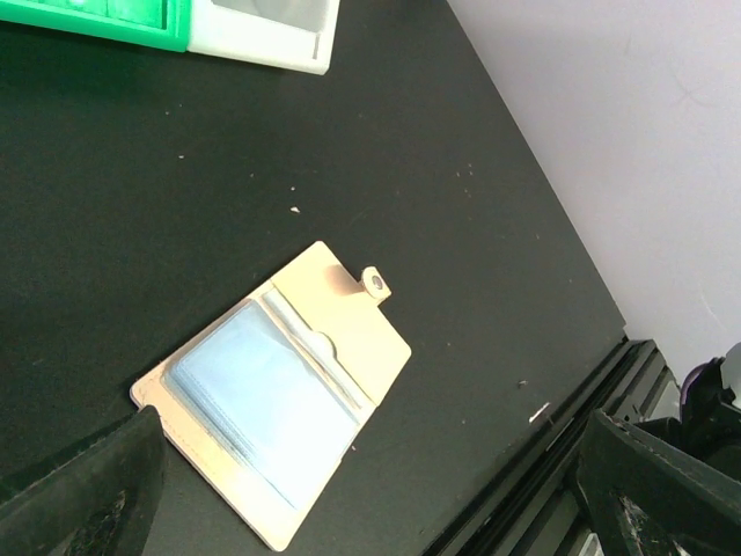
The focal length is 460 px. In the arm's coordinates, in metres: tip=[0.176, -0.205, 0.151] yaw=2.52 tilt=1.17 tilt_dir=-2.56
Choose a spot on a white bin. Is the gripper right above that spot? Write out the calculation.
White bin: at (284, 34)
Spot straight below the gripper: (154, 507)
Offset right in the picture ~ -0.006 m, ignoring height (the point only appears right of the landing spot because of the viewpoint)
Offset up in the picture ~ 0.301 m
Picture right, in the arm's axes = (cos(yaw), sin(yaw)) = (cos(2.52), sin(2.52)) = (-0.813, 0.582)
Picture up, in the arm's axes = (-sin(yaw), cos(yaw)) = (-0.582, -0.813)
Move = offset right * picture right + offset up * picture up = -0.006 * (-0.813, 0.582) + 0.301 * (-0.582, -0.813) = (-0.170, -0.248) m
Goal = tip + move = (0.176, -0.205) + (-0.170, -0.248) = (0.006, -0.453) m
Length of the move = sqrt((-0.170)**2 + (-0.248)**2) = 0.301 m
Lined up (within 0.02 m)? 0.301 >= 0.02, so no
